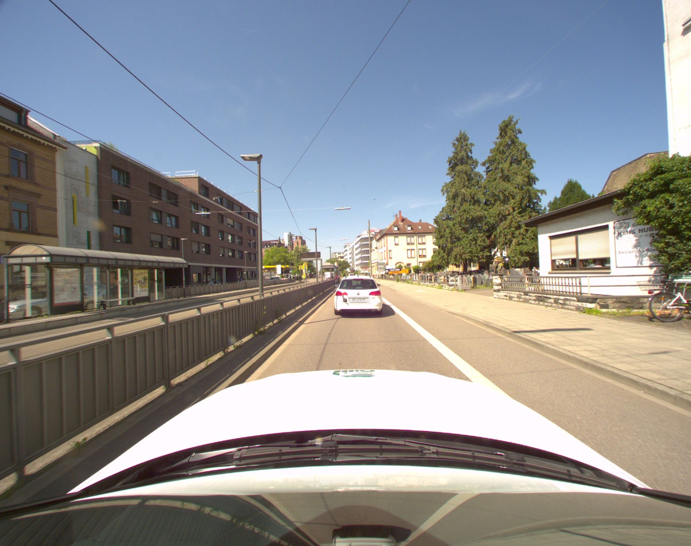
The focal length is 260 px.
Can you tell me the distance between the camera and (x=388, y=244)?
65743 mm

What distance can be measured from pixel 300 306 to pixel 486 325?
24.1 feet

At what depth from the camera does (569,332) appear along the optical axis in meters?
5.58

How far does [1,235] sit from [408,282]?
33.4 meters

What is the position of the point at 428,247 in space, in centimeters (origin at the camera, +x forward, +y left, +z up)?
(6633, -1997, 603)

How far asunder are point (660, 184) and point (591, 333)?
4.83 meters

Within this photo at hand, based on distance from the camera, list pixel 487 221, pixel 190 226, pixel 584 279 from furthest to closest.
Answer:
1. pixel 190 226
2. pixel 487 221
3. pixel 584 279

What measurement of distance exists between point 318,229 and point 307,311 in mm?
9904

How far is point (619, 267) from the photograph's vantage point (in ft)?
27.4

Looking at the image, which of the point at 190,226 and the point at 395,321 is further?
the point at 190,226

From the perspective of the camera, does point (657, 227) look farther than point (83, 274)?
No

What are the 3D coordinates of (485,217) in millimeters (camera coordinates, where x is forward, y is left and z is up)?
(26575, -13848, 5445)

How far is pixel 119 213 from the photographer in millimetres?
26309

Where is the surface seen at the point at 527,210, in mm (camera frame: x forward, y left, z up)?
(25219, -17260, 5886)

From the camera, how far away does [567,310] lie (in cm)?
794

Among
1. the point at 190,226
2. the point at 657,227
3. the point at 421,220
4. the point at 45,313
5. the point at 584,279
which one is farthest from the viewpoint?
the point at 421,220

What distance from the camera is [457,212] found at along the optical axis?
25.7m

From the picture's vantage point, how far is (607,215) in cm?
857

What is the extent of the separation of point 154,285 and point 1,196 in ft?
38.0

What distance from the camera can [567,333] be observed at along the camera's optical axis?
18.2 ft

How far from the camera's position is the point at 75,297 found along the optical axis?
1262 centimetres

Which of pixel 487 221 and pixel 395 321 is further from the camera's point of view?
pixel 487 221

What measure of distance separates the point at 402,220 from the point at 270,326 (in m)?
67.7
